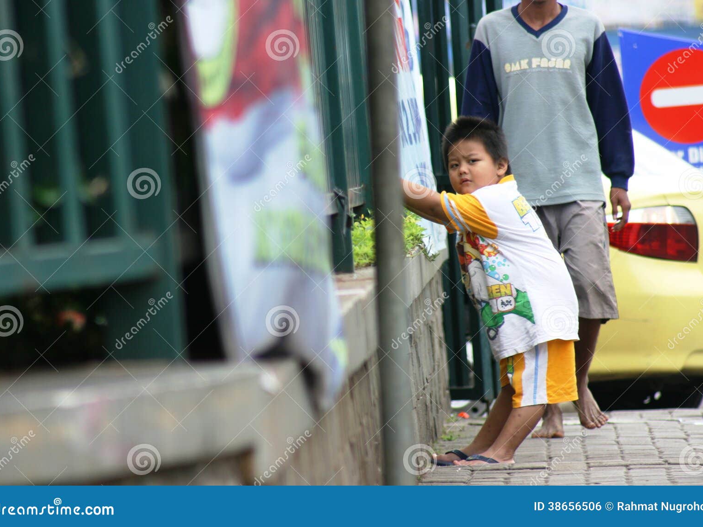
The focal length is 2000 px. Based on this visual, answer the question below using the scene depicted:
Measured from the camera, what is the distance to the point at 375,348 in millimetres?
6605

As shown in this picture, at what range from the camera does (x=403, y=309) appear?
291 cm

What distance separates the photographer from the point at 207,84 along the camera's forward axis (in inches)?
151

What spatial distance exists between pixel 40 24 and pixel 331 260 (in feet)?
9.55

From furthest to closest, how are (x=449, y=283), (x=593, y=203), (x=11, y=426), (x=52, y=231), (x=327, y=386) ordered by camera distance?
(x=449, y=283) > (x=593, y=203) > (x=327, y=386) > (x=52, y=231) > (x=11, y=426)

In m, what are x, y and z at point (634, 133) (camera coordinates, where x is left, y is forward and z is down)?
(-2.04, 14.42, -0.94)

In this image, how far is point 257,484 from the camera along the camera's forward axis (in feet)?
12.6

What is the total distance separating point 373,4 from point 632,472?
194 inches

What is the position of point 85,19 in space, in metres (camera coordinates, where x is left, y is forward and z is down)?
(0.50, 3.79, -0.46)

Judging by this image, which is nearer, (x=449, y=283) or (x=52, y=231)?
(x=52, y=231)

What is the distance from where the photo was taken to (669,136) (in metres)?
21.0

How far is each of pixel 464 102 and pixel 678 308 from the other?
1.97 m

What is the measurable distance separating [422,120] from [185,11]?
6730 millimetres

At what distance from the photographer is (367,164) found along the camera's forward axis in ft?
29.1

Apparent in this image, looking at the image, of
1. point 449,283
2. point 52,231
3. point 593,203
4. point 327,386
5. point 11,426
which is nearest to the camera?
point 11,426

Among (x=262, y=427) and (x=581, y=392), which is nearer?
(x=262, y=427)

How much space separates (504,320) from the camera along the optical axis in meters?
7.42

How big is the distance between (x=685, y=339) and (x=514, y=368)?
3124 millimetres

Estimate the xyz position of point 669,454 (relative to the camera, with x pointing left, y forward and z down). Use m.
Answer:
(-1.31, 8.27, 0.79)

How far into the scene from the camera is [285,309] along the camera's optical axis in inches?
167

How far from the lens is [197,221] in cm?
426
